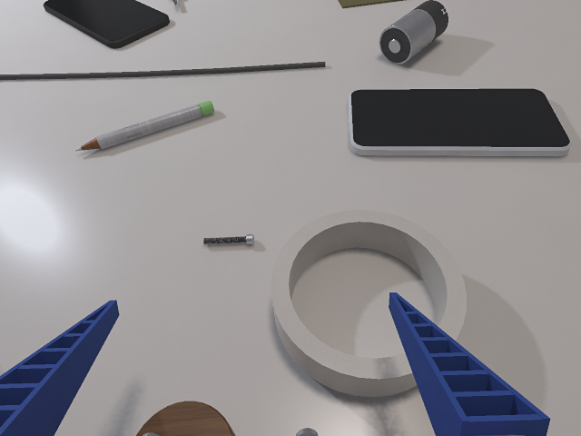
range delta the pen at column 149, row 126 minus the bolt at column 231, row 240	7cm
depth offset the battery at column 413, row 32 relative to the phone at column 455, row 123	5cm
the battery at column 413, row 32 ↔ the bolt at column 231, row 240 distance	24cm
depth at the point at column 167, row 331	22cm
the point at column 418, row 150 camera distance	29cm
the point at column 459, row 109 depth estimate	31cm
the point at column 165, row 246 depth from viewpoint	26cm
